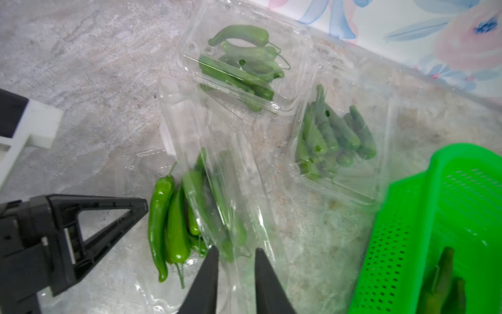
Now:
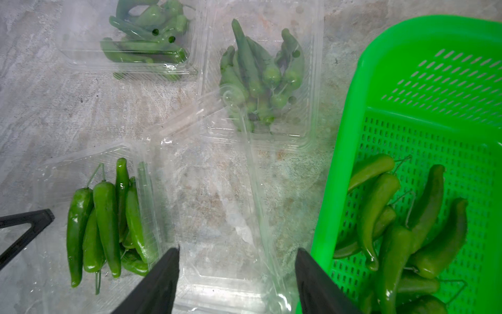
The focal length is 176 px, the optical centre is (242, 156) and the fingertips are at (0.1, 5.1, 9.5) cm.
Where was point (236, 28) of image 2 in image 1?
[321, 92]
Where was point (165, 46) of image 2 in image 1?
[262, 83]
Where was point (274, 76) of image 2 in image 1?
[355, 144]
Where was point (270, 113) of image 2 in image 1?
[336, 168]
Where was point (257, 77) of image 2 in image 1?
[335, 138]
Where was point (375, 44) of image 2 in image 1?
[448, 149]
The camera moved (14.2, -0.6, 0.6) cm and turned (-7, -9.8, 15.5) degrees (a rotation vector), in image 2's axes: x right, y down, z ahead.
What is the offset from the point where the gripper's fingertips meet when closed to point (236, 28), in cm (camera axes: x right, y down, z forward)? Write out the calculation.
Match in image 1: (321, 92)
Lens distortion: small
With the camera's turn undone = (321, 92) rotated by (7, 9.8, -15.5) degrees = (340, 32)
Parallax in x = 340 - 236 = 104 px
Pixels from centre = 340 - 242 = 98 px
Depth = (focal length * move right - pixels from centre * move ahead) / parallax = (176 * 14.2 - 98 * 0.6) / 104 = (2499.2 - 58.8) / 104 = 2440.4 / 104 = 23.5 cm
Right of the camera ~ -0.7 cm
Down from the camera ~ -16.0 cm
From the fingertips = (right, down, depth) - fingertips = (-0.7, -16.0, 23.5) - (0.1, 5.1, 9.5) = (-0.8, -21.1, 14.0) cm
Between the fingers? no
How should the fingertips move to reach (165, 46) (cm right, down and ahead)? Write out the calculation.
Match in image 1: (262, 83)
Lens distortion: small
With the camera's turn undone = (262, 83) rotated by (7, 9.8, -15.5) degrees = (270, 47)
Parallax in x = 270 - 165 = 105 px
Pixels from centre = 270 - 242 = 28 px
Depth = (focal length * move right - pixels from centre * move ahead) / parallax = (176 * 14.2 - 28 * 0.6) / 105 = (2499.2 - 16.8) / 105 = 2482.4 / 105 = 23.6 cm
Right of the camera ~ -10.3 cm
Down from the camera ~ -13.8 cm
From the fingertips = (right, down, depth) - fingertips = (-10.3, -13.8, 23.6) - (0.1, 5.1, 9.5) = (-10.4, -18.9, 14.1) cm
Between the fingers? no
